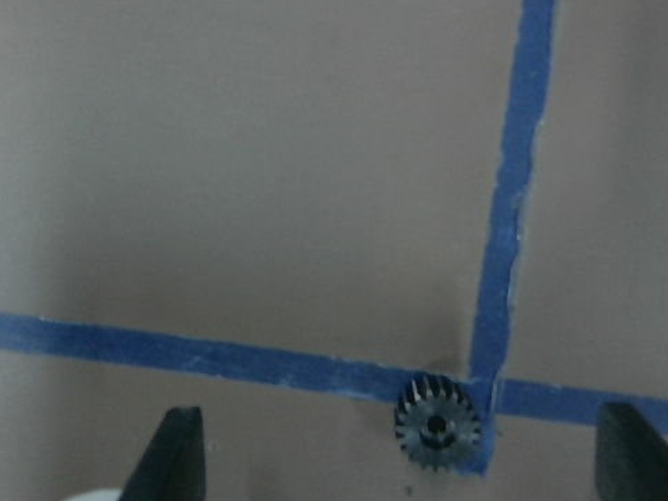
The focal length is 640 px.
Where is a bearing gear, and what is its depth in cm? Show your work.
Pixel: (435, 419)
Edges: (438, 376), (438, 468)
Apparent size = 468 - 376 = 92 px
True size ≈ 2.4 cm
Distance from the camera = focal length · true size / apparent size = 640 · 2.4 / 92 = 16.7 cm
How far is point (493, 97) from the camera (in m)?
0.167
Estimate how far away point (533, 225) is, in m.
0.170
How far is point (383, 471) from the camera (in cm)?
17.6
